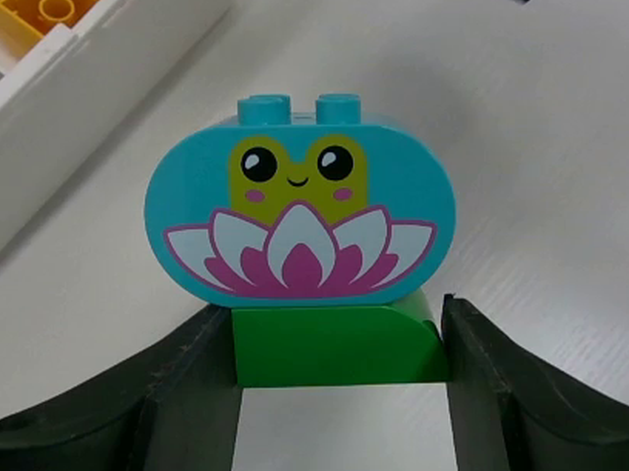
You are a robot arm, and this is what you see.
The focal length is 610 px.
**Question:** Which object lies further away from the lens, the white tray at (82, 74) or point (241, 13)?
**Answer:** point (241, 13)

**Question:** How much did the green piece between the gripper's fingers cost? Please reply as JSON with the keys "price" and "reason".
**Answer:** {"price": null, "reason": "The photo doesn't show what the green piece cost, so I can't tell."}

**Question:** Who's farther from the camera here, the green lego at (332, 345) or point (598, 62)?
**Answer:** point (598, 62)

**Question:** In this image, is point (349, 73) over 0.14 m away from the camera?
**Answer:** yes

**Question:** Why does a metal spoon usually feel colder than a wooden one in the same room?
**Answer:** Metal conducts heat away from your hand faster than wood does, so it feels colder even at the same temperature.

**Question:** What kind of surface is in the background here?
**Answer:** It is a plain, smooth, pale grey or whitish surface.

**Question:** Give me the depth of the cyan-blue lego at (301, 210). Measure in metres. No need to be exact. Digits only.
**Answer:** 0.12

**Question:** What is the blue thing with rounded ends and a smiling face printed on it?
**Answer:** It is a toy building block decorated with a cute frog-like face behind a pink and white flower.

